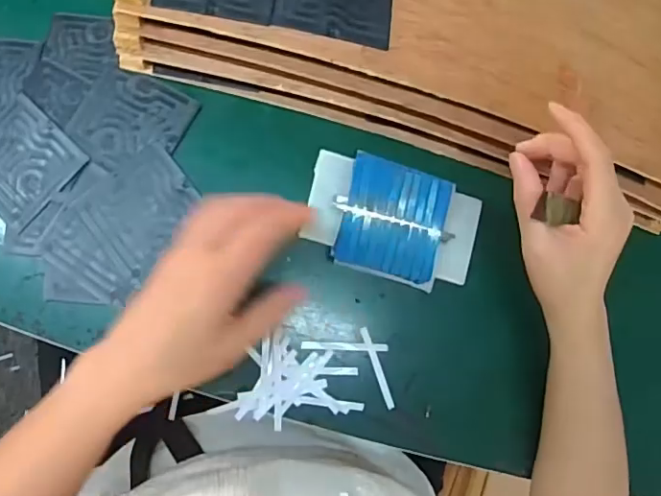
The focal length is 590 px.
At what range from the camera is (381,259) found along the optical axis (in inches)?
16.33

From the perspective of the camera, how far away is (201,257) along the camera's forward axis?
311 millimetres

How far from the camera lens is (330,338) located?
1.397ft

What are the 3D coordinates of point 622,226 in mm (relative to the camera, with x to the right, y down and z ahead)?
(189, -12, 342)

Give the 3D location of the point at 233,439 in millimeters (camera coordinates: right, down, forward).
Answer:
(-74, 159, 468)

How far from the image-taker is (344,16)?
37.6 centimetres

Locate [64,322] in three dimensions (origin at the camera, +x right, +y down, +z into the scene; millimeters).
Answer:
(-193, 57, 399)

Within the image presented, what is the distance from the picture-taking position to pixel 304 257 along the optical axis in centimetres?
42.6

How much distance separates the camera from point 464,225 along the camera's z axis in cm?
44.3

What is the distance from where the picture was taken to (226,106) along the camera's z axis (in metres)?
0.43

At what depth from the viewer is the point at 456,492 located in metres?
0.88

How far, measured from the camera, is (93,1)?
1.343 ft
